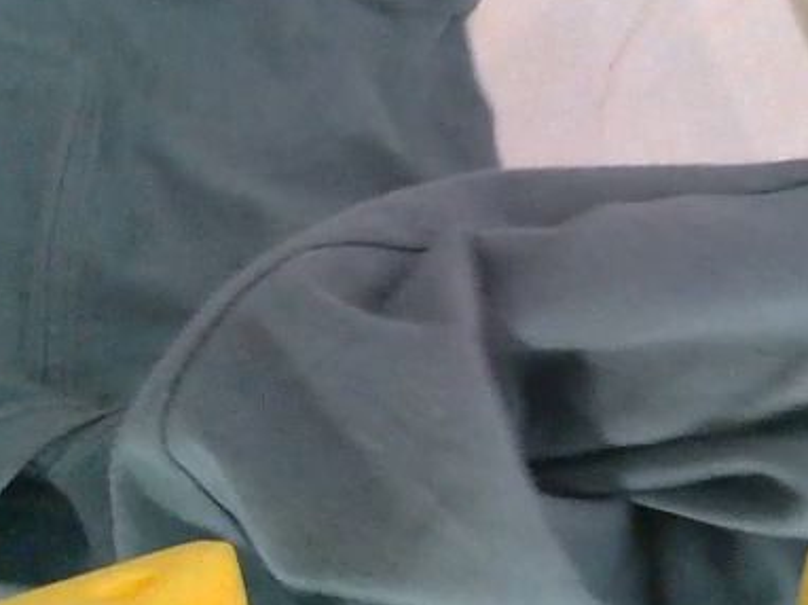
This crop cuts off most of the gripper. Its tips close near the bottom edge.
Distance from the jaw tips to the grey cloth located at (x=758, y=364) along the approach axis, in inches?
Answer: 1.5 in
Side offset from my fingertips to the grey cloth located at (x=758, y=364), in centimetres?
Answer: right 3.6 cm
